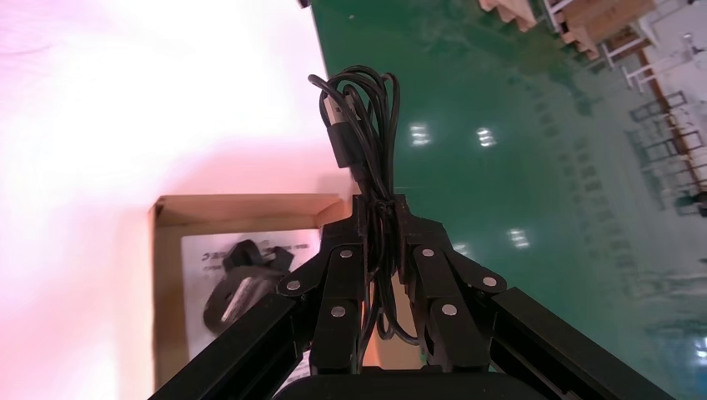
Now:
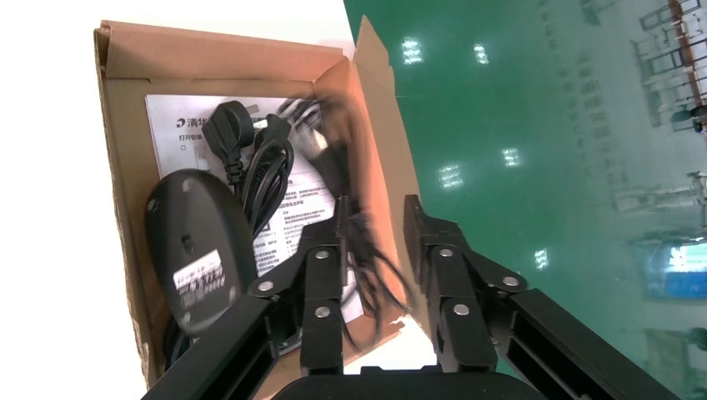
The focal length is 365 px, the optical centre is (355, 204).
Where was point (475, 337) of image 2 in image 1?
on the gripper
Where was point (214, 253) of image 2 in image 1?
hidden
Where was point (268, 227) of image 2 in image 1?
hidden
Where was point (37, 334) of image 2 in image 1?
out of view
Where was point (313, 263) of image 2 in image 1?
on the gripper
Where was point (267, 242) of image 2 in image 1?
hidden
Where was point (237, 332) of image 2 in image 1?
on the gripper
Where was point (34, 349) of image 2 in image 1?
out of view
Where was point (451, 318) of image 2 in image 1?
on the gripper
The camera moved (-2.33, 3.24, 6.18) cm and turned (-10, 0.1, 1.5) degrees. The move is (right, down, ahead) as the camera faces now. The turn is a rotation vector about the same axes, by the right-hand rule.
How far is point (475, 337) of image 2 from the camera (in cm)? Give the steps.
Same point in image 1: it moves with the camera, so can't triangulate
Estimated depth ≈ 7.7 cm
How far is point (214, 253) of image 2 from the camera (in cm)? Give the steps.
Same point in image 1: hidden, so can't triangulate
Estimated depth ≈ 20.7 cm
